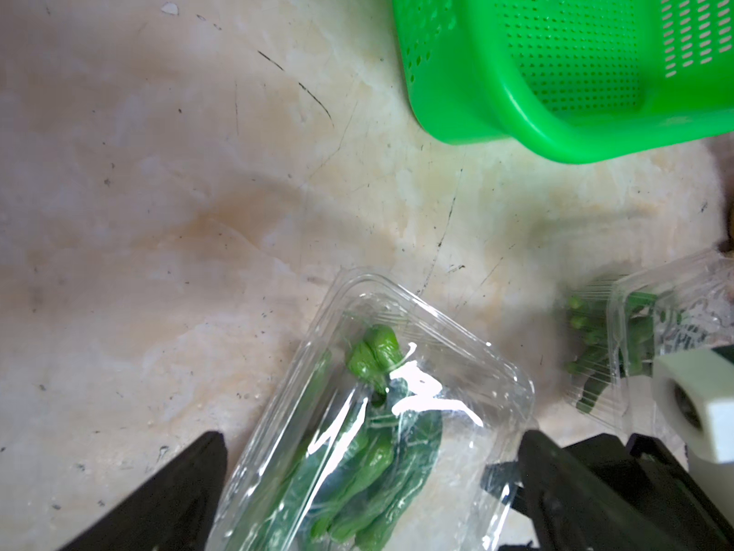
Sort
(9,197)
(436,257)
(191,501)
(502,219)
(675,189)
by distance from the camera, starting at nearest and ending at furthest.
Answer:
(191,501), (9,197), (436,257), (502,219), (675,189)

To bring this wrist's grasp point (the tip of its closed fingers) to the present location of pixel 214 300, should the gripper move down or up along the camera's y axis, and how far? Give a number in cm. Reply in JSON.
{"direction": "up", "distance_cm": 3.7}

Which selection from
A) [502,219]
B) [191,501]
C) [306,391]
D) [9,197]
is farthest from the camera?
[502,219]

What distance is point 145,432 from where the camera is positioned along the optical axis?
0.15 m

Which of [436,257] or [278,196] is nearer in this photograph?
[278,196]

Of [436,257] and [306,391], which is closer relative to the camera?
[306,391]

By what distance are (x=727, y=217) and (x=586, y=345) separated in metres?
0.35

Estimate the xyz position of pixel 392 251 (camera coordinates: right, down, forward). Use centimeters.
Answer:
(1.7, -1.5, 20.5)

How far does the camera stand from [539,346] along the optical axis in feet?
0.89

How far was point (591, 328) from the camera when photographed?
28.0 cm

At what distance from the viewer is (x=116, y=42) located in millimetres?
140

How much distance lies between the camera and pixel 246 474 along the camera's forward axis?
17.2 centimetres

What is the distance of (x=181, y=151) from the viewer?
0.15 metres

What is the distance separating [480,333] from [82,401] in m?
0.24

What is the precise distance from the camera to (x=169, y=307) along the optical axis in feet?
0.50

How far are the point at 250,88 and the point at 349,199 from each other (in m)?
0.08

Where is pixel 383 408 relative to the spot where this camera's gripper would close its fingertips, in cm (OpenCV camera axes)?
(0.9, 2.9, 10.1)

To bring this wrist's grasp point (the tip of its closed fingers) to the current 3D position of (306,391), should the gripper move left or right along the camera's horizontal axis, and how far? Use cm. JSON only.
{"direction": "left", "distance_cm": 3.7}

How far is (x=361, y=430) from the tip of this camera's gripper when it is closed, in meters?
0.10

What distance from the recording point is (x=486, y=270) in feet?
0.79

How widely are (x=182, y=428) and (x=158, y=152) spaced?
128 mm

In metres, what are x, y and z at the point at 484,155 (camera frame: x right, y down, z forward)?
(0.090, -0.086, 0.234)

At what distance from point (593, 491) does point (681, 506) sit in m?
0.15

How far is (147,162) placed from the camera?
0.483ft

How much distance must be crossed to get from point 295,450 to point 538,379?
213 millimetres

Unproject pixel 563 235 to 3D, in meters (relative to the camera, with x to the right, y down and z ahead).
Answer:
(0.177, -0.034, 0.277)

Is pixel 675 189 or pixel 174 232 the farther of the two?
pixel 675 189
